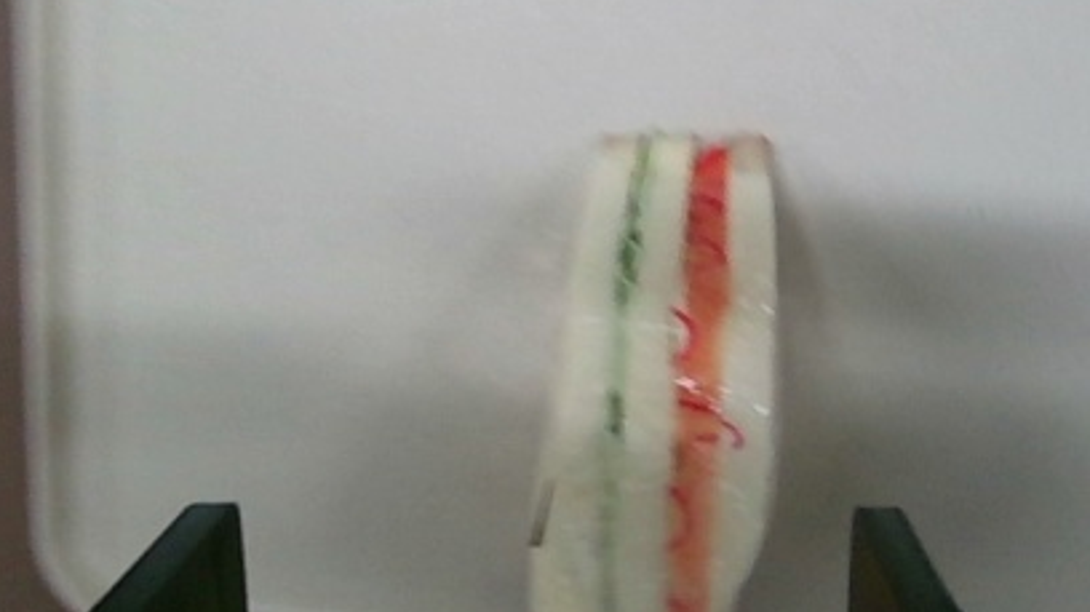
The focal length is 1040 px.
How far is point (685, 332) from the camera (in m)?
0.24
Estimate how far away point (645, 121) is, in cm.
28.7
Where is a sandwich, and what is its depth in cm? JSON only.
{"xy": [661, 447], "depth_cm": 23.5}
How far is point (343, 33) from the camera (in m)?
0.29
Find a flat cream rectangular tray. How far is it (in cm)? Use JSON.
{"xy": [303, 20], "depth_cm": 28.8}
